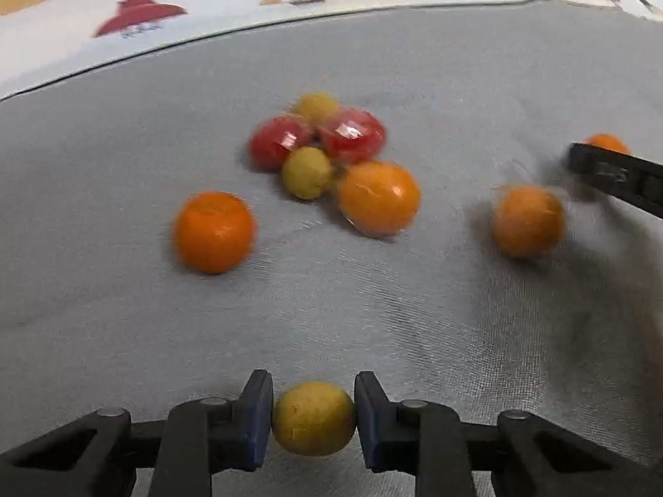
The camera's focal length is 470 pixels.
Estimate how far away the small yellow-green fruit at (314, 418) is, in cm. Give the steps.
Physical size: about 2.2 cm
Edges: (314, 381), (314, 457)
Size in the image = 457 - 381 = 76 px
Depth = focal length * physical size / size in the image = 470 * 2.2 / 76 = 13.6 cm
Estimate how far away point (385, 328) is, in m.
0.198
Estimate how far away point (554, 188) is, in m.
0.255
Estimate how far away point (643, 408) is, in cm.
17.5
